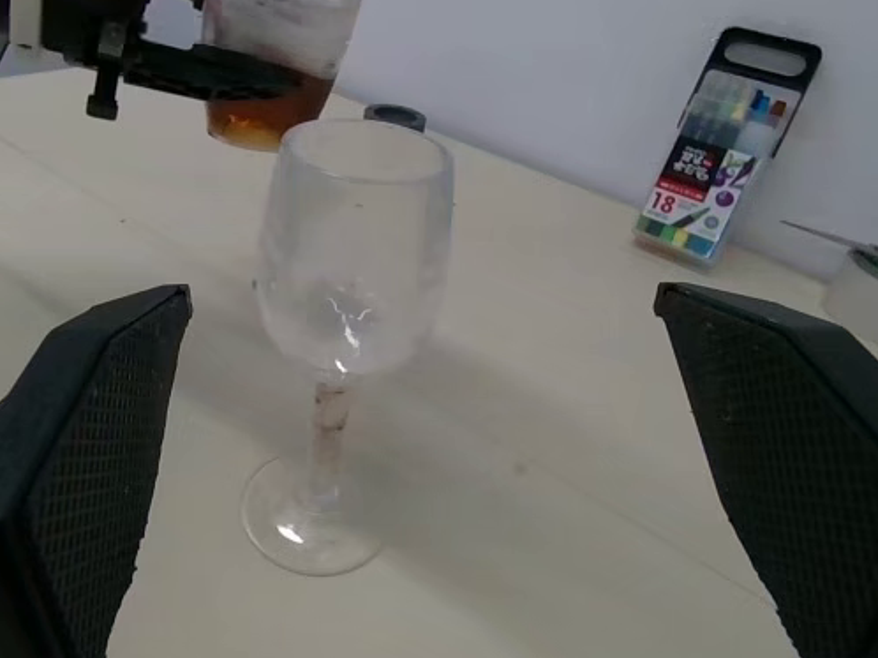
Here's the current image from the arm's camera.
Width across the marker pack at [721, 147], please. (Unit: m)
0.073 m
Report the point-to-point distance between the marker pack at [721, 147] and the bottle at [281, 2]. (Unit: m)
0.438 m
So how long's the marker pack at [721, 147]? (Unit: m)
0.193 m
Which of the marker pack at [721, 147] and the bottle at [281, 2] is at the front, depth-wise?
the bottle
